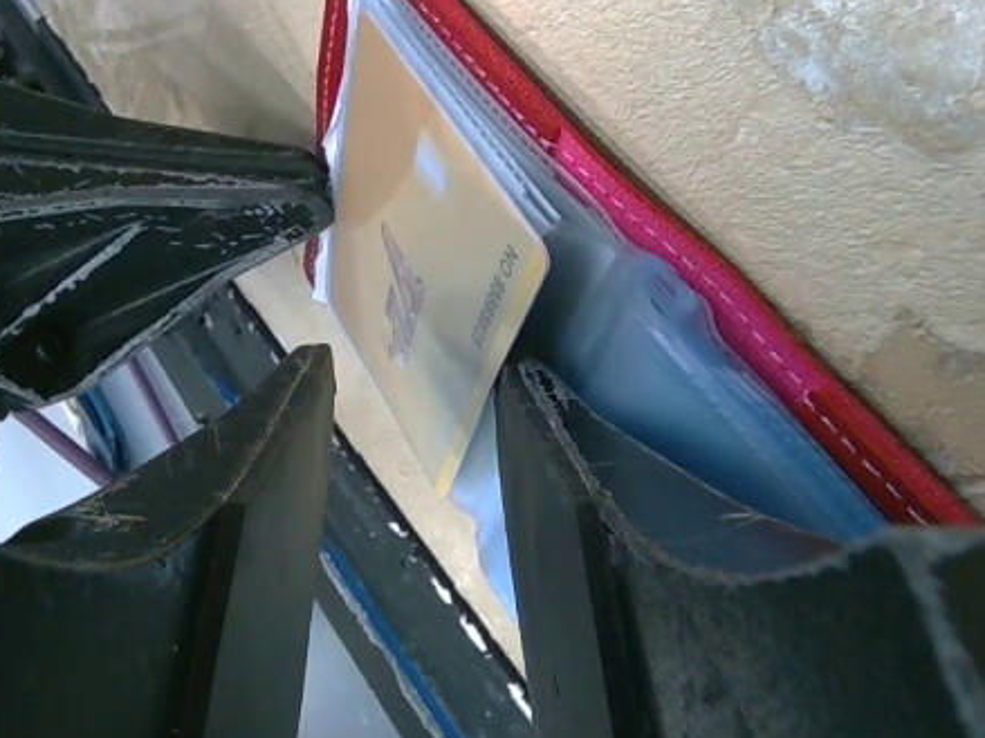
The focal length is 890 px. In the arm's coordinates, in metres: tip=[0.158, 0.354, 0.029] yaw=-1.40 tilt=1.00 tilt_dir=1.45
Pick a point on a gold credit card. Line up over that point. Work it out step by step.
Gold credit card: at (436, 256)
Spot straight below the gripper: (444, 348)
Gap right in the image ≈ -0.003 m
Gap up in the image ≈ 0.018 m
Image right, in the arm's axes = (cos(yaw), sin(yaw)) = (cos(-1.40), sin(-1.40)) = (0.170, -0.985)
Image up, in the arm's axes = (-sin(yaw), cos(yaw)) = (0.985, 0.170)
Move = gap right × image right + gap up × image up = -0.003 × (0.170, -0.985) + 0.018 × (0.985, 0.170) = (0.017, 0.006) m
Target = tip + move = (0.158, 0.354) + (0.017, 0.006) = (0.175, 0.360) m
Length of the move = √(0.017² + 0.006²) = 0.018 m
Already lined up (within 0.02 m)? 0.018 < 0.02, so yes
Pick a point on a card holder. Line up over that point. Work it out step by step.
Card holder: at (864, 447)
Spot straight below the gripper: (444, 348)
Gap right in the image ≈ 0.065 m
Gap up in the image ≈ 0.029 m (measured in the arm's xy plane; from this camera angle, the point appears below the landing spot)
Image right, in the arm's axes = (cos(yaw), sin(yaw)) = (cos(-1.40), sin(-1.40)) = (0.170, -0.985)
Image up, in the arm's axes = (-sin(yaw), cos(yaw)) = (0.985, 0.170)
Move = gap right × image right + gap up × image up = 0.065 × (0.170, -0.985) + 0.029 × (0.985, 0.170) = (0.040, -0.059) m
Target = tip + move = (0.158, 0.354) + (0.040, -0.059) = (0.198, 0.295) m
Length of the move = √(0.040² + (-0.059)²) = 0.071 m
Already lined up (within 0.02 m)? 0.071 ≥ 0.02, so no
